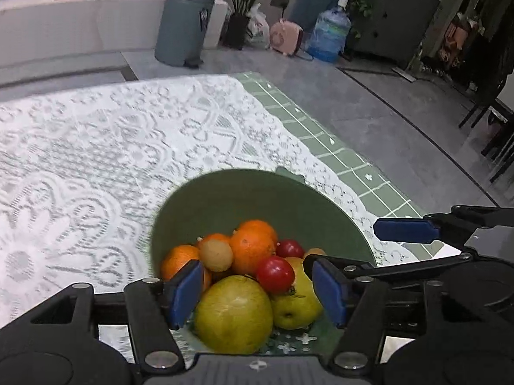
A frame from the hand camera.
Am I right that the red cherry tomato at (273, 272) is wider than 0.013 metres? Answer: Yes.
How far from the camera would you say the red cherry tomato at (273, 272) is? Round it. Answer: 24 centimetres.
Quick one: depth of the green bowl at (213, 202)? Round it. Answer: 31 centimetres.
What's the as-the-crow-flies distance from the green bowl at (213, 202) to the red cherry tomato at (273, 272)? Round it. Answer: 10 centimetres.
